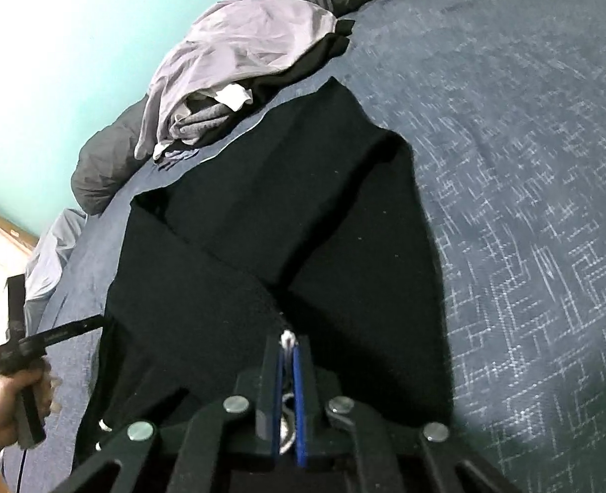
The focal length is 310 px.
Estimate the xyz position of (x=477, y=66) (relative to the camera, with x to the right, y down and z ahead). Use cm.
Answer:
(18.4, -19.1, 24.3)

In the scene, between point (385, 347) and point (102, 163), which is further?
point (102, 163)

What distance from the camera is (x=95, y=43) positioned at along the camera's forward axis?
88.5cm

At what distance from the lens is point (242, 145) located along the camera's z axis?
1.460 ft

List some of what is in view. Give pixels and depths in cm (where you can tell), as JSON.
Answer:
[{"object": "bed", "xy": [560, 174]}, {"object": "black garment", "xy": [287, 234], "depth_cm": 24.3}]

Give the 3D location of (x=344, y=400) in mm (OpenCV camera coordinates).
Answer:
(12, 43, 79)

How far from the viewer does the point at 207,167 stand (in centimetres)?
48.4

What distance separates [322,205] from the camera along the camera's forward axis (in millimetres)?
234

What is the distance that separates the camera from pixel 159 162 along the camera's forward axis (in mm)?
752

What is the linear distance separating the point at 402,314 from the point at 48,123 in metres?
1.792

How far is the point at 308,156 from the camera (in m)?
0.295

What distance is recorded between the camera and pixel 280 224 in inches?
10.11

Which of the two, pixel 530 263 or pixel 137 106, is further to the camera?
pixel 137 106

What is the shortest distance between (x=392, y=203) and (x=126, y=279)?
0.348 m

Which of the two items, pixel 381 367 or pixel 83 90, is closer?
pixel 381 367

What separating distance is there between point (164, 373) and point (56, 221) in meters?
1.535

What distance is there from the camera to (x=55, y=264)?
1080mm

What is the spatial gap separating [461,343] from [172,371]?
0.224 m
